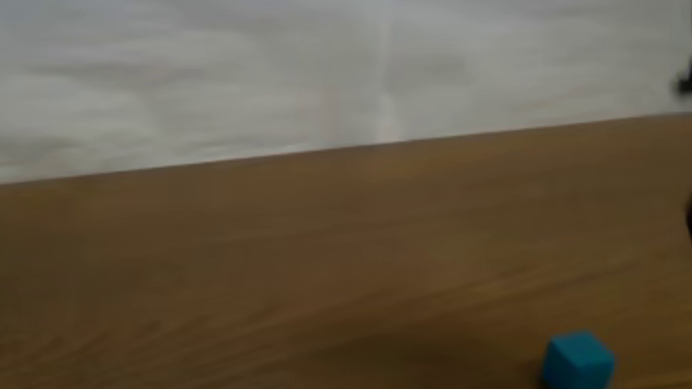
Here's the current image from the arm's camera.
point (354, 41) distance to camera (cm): 63.6
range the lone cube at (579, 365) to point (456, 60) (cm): 41.9
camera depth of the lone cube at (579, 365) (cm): 33.7
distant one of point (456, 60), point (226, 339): point (456, 60)
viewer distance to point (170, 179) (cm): 59.9
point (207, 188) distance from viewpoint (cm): 58.3
